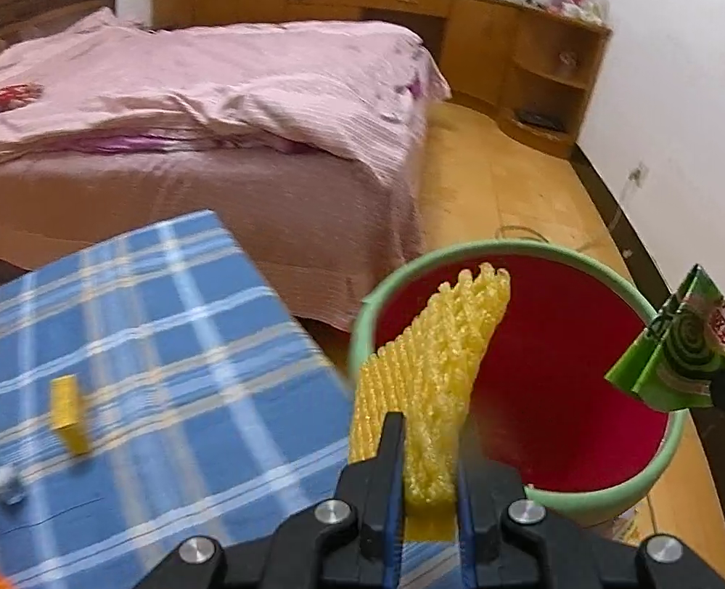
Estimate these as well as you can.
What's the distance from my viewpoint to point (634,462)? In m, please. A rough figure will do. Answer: 0.26m
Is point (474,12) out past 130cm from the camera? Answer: yes
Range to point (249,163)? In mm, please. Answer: 799mm
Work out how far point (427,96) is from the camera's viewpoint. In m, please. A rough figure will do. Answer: 1.53m
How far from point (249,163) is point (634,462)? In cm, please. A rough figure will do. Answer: 77cm
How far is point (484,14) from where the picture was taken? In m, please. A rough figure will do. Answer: 2.36m
